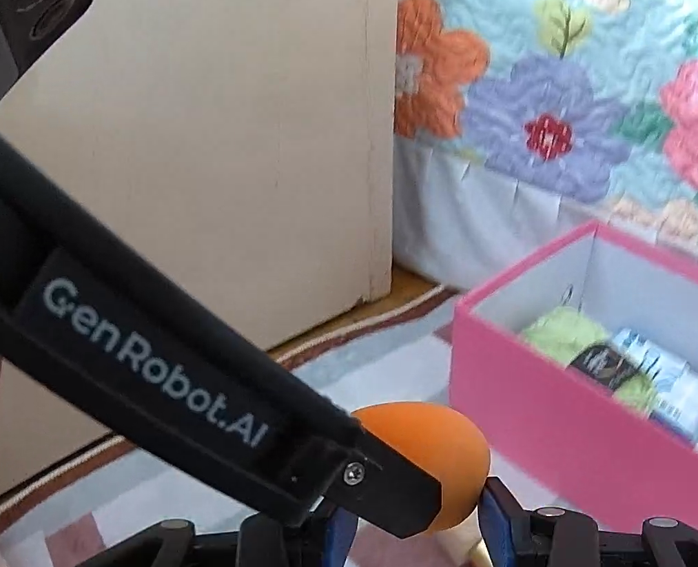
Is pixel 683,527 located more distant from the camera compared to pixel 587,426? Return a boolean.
False
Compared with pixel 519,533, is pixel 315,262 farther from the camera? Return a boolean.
True
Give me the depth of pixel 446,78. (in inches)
18.6 inches.
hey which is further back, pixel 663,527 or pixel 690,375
Pixel 690,375.
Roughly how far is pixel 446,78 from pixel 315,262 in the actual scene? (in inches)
8.7 inches.
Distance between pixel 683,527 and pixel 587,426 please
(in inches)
8.4 inches.
